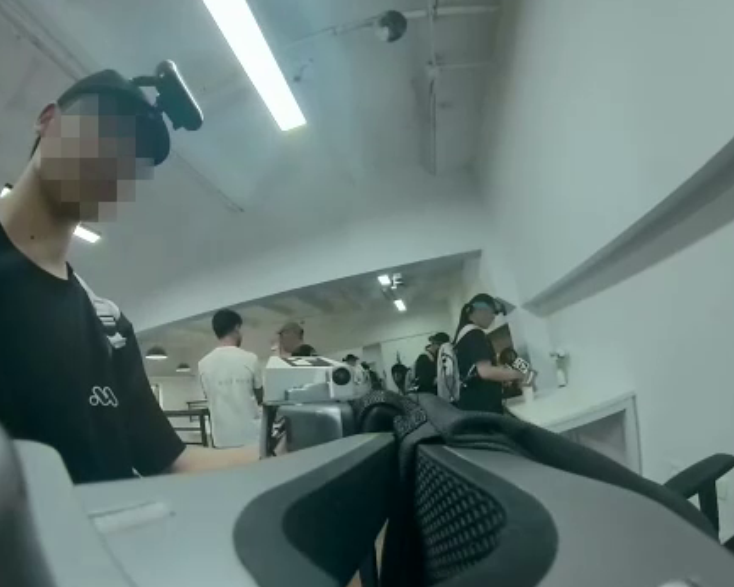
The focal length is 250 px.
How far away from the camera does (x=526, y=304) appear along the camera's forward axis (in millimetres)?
1979

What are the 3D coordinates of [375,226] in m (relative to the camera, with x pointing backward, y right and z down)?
(-2.782, 0.083, -0.733)

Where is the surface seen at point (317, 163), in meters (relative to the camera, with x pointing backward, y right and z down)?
(-2.626, -0.545, -1.377)

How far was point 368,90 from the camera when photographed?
1.863 metres

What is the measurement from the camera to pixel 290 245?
298.5cm

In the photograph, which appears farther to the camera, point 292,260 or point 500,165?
point 292,260

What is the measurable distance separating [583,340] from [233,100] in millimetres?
3245

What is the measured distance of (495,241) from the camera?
2.368 meters

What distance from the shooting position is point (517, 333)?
2.185m

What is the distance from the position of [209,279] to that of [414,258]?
2.641 m

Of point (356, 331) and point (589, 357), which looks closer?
point (589, 357)

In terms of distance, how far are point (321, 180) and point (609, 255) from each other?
279.7cm

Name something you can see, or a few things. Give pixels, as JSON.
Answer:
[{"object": "strap", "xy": [387, 565]}]

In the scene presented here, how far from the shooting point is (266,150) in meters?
2.367

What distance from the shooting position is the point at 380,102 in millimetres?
1984

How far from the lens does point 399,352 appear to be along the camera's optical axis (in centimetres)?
394.2

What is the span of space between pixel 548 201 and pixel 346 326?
3420mm

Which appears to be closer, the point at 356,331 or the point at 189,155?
the point at 189,155
